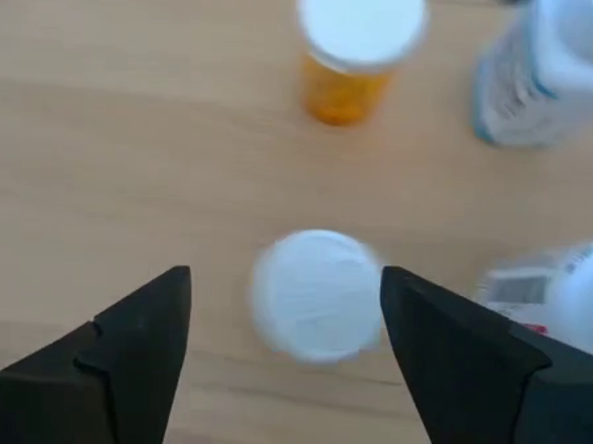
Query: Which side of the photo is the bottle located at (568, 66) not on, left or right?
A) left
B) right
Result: A)
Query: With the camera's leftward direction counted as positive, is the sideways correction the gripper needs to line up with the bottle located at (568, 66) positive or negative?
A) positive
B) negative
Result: B)
